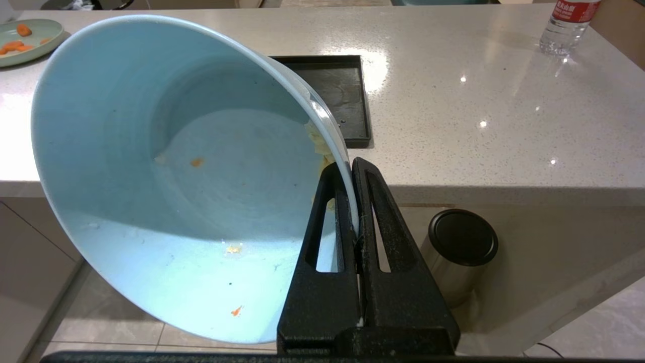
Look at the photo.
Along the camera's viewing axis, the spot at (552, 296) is 0.760 meters out.
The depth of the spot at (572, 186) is 0.419 meters.
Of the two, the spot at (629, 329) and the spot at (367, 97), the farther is the spot at (629, 329).
